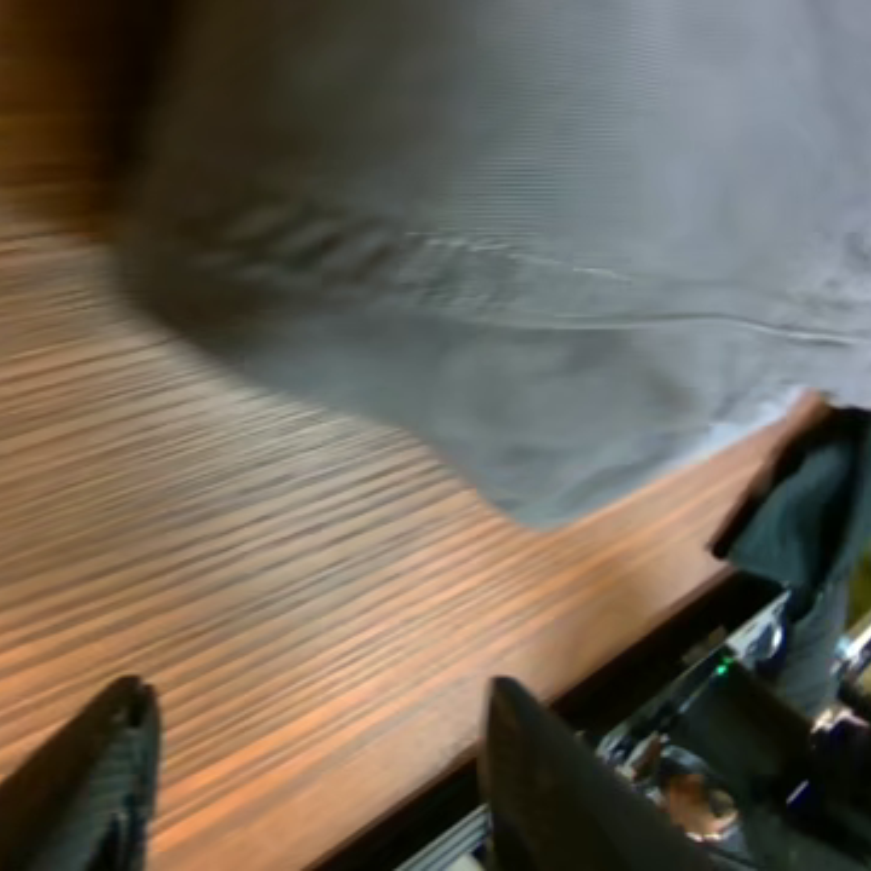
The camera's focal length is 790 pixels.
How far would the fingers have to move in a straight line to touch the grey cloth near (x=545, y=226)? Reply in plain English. Right now, the grey cloth near (x=545, y=226) is 6.6 cm from the gripper tips.
